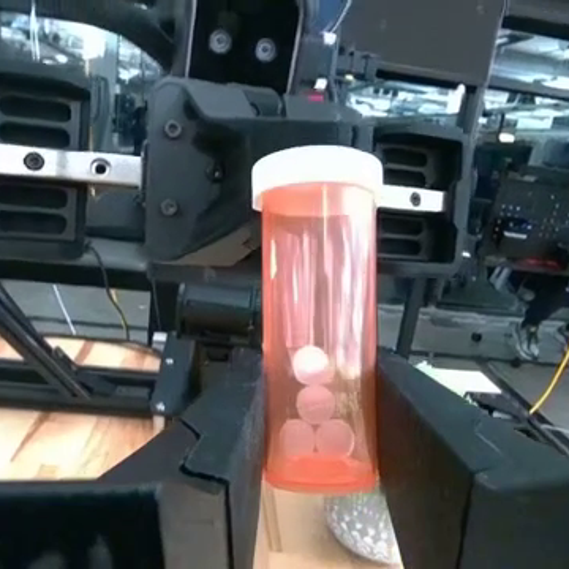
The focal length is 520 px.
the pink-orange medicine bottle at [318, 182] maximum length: 6 centimeters.
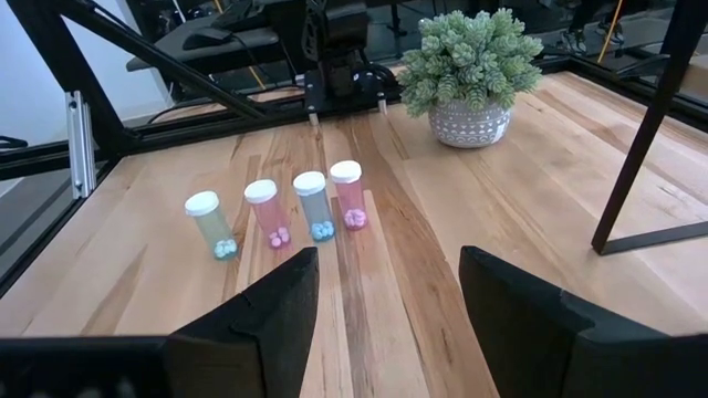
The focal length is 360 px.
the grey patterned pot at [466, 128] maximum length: 8 centimeters.
